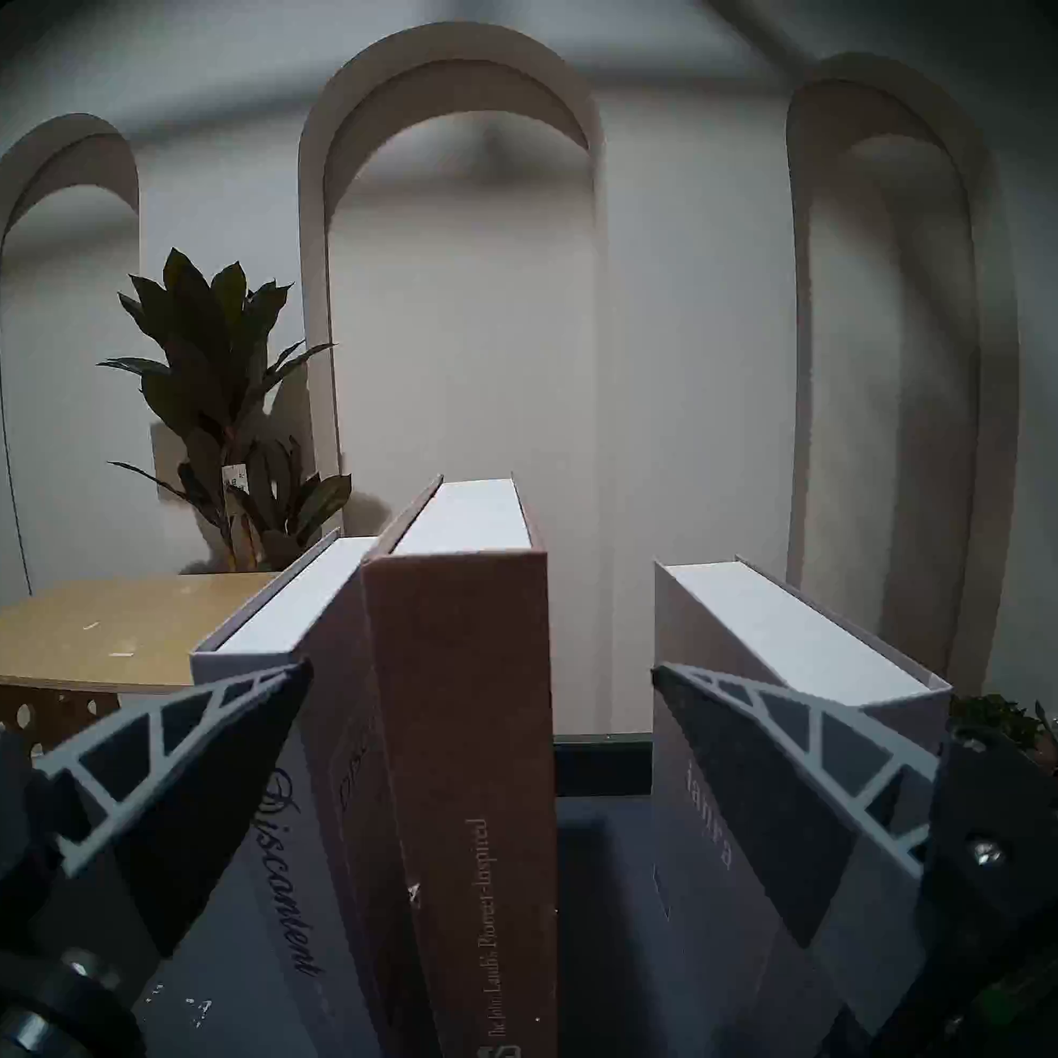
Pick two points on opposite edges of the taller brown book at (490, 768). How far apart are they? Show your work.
Real size ≈ 3.9 cm
Opposite edges: (390, 772), (552, 766)
Size in the image = √((552 − 390)² + (772 − 766)²) = 162 px
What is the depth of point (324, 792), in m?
0.153
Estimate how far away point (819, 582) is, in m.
1.598
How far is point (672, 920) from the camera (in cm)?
27.0
